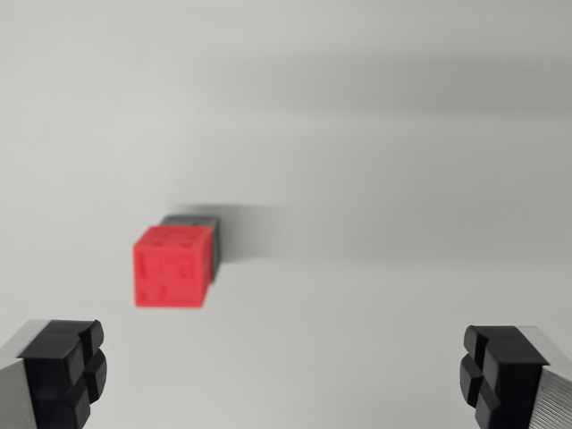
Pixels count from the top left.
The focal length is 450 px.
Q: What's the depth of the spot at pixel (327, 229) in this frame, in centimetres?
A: 47.1cm
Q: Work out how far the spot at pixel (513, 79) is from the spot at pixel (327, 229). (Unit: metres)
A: 0.230m
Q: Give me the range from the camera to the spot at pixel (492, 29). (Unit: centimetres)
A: 42.5cm
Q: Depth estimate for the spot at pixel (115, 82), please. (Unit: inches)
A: 16.9in
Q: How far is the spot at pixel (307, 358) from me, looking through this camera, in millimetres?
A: 508mm
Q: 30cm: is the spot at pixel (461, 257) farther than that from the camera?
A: yep
